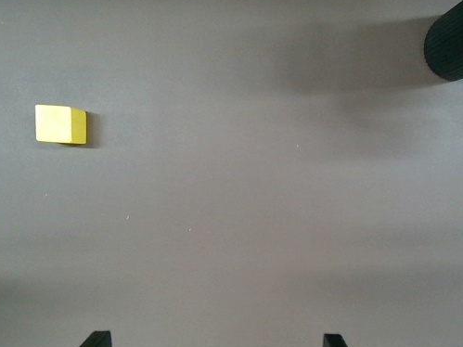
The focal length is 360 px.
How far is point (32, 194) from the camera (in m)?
0.551
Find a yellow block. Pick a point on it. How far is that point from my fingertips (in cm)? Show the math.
Where the fingertips would meet: at (220, 342), depth ≈ 16.4 cm
Yellow block: at (59, 122), depth ≈ 48.4 cm
Forward = object depth - fingertip depth = 48.4 - 16.4 = 32.0 cm
Right of the fingertips ≈ -24.0 cm
Down from the fingertips ≈ -18.1 cm
Straight-line distance = √(forward² + right² + down²) = √(32.0² + (-24.0)² + (-18.1)²) = 43.9 cm
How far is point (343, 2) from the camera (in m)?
0.504
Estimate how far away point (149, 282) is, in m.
0.569
